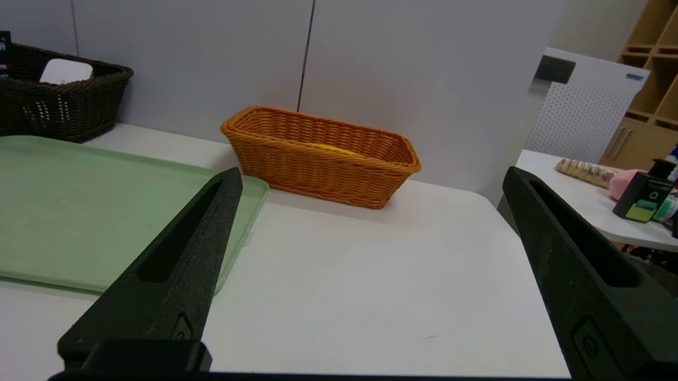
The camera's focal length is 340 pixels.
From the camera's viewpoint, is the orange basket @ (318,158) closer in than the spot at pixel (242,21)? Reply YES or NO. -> YES.
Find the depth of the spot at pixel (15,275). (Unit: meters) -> Around 0.278 meters.
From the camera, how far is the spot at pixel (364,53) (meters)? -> Around 0.593 meters.
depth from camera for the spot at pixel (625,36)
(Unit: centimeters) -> Around 237.4 centimeters.
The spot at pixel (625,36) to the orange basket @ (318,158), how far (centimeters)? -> Around 295.4 centimeters.
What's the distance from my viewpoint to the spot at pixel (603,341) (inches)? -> Around 2.7 inches.
